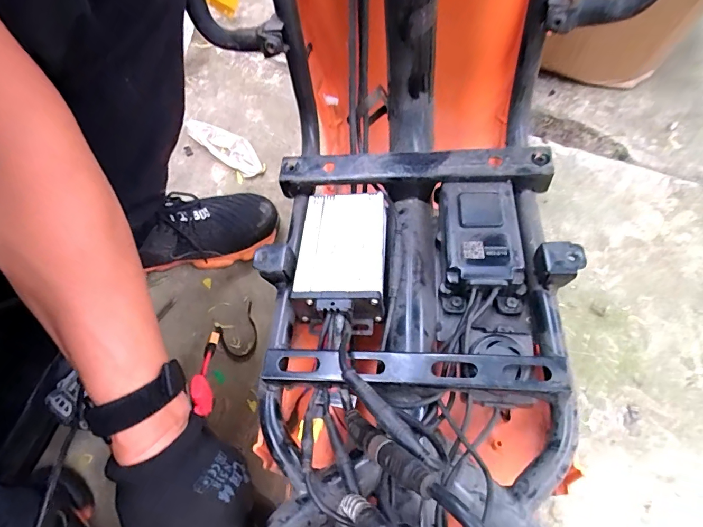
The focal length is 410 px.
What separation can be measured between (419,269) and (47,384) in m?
0.47

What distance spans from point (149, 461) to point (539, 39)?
417mm

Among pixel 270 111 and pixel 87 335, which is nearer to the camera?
pixel 87 335

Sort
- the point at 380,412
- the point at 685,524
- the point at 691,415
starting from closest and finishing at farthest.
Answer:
the point at 380,412 → the point at 685,524 → the point at 691,415

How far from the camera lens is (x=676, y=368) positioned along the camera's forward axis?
1.676 feet

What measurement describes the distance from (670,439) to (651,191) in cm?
36.1

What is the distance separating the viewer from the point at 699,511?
0.44 meters

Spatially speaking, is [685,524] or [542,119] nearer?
[685,524]

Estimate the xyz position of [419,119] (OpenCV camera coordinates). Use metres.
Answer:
(0.060, -0.128, 0.363)

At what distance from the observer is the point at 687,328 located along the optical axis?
535mm

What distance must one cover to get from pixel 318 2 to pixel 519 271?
1.168 feet

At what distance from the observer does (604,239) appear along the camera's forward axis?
1.947 feet

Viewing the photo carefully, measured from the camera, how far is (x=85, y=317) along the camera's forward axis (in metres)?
0.25

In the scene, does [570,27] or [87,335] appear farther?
[570,27]

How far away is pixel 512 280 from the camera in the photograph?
30.2 centimetres

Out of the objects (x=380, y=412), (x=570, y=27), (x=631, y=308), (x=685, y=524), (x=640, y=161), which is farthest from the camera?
(x=640, y=161)

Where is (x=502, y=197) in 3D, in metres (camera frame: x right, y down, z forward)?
(0.124, -0.054, 0.333)

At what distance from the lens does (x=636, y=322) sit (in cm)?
54.1

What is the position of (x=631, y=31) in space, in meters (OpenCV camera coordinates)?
(0.436, -0.361, 0.633)

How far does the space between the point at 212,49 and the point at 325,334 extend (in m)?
0.73

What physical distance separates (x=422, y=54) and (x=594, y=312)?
0.42m

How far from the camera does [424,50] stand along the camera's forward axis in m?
0.34

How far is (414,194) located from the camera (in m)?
0.36
